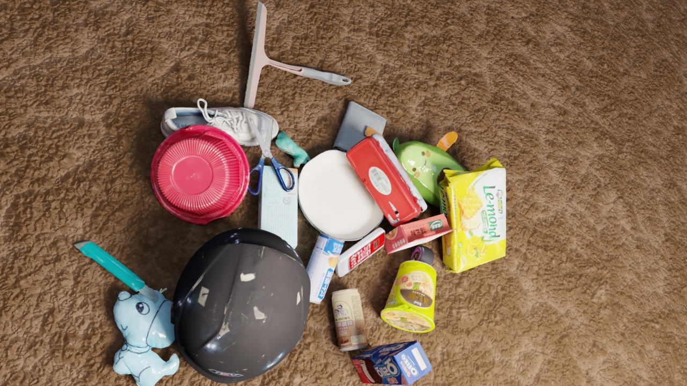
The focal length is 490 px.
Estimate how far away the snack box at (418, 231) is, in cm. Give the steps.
Opposite edges: (385, 242), (447, 223)
Actual span ≈ 14.2 cm
Span in pixels = √((447 - 385)² + (242 - 223)²) = 65 px
Depth = focal length · actual span / span in pixels = 490 · 14.2 / 65 = 107.0 cm
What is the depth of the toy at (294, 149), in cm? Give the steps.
Opposite edges: (278, 133), (304, 164)
Actual span ≈ 8.8 cm
Span in pixels = √((304 - 278)² + (164 - 133)²) = 40 px
Depth = focal length · actual span / span in pixels = 490 · 8.8 / 40 = 107.8 cm
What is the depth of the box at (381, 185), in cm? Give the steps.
Opposite edges: (360, 141), (411, 219)
Actual span ≈ 20.5 cm
Span in pixels = √((411 - 360)² + (219 - 141)²) = 93 px
Depth = focal length · actual span / span in pixels = 490 · 20.5 / 93 = 108.0 cm
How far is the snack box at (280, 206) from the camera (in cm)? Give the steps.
Opposite edges: (264, 165), (294, 248)
Actual span ≈ 18.1 cm
Span in pixels = √((294 - 264)² + (248 - 165)²) = 88 px
Depth = focal length · actual span / span in pixels = 490 · 18.1 / 88 = 100.8 cm
